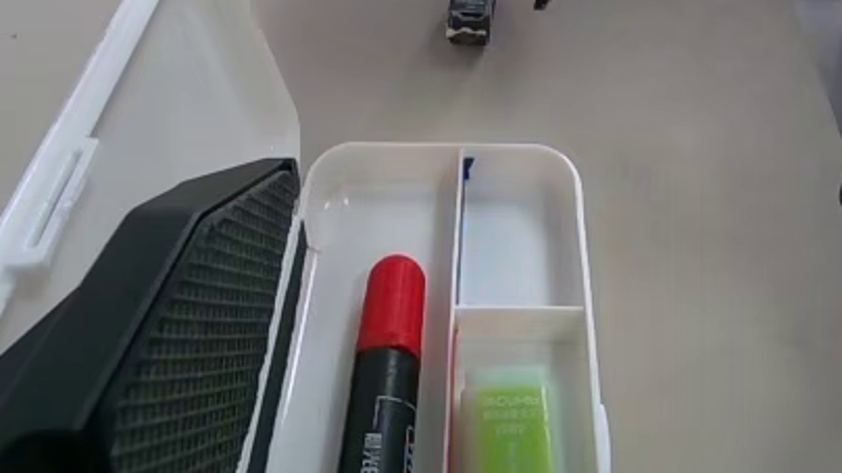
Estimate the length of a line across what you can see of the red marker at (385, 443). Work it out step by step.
Real size ≈ 1.6 cm
Opposite edges: (343, 440), (413, 445)
Size in pixels = √((413 − 343)² + (445 − 440)²) = 70 px
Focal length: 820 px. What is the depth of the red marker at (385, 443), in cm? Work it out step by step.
Distance = focal length × real size / size in pixels = 820 × 1.6 / 70 = 18.7 cm
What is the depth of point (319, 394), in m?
0.20
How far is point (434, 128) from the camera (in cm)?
26.9
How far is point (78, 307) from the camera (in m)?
0.06
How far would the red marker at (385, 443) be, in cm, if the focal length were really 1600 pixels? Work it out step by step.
Distance = focal length × real size / size in pixels = 1600 × 1.6 / 70 = 36.6 cm
